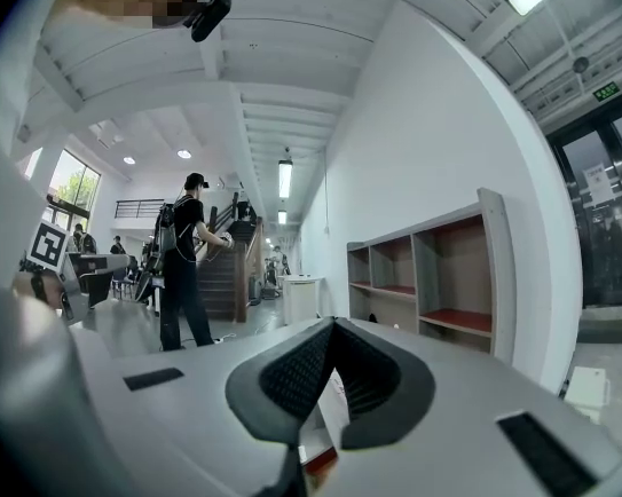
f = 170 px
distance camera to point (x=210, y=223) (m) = 4.50
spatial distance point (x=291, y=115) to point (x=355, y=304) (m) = 2.24
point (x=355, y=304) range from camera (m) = 1.11
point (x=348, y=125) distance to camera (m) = 1.43
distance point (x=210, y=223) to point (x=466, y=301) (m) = 5.31
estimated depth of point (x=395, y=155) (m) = 0.78
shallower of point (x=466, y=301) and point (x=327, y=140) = point (x=466, y=301)
